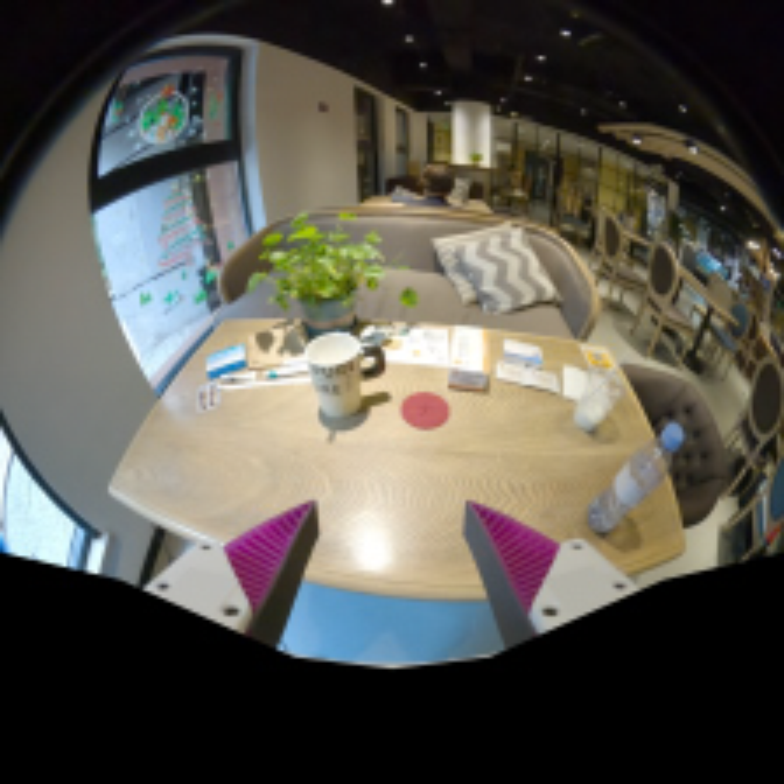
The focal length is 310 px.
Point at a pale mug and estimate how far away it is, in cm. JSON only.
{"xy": [337, 372], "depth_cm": 47.0}
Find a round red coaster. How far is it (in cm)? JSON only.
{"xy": [425, 411], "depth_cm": 55.9}
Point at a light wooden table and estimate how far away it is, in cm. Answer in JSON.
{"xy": [386, 491], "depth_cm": 44.3}
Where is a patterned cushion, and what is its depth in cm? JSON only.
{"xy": [495, 264], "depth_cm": 124.2}
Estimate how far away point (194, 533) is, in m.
0.37
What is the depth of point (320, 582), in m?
0.34
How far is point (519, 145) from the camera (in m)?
4.00
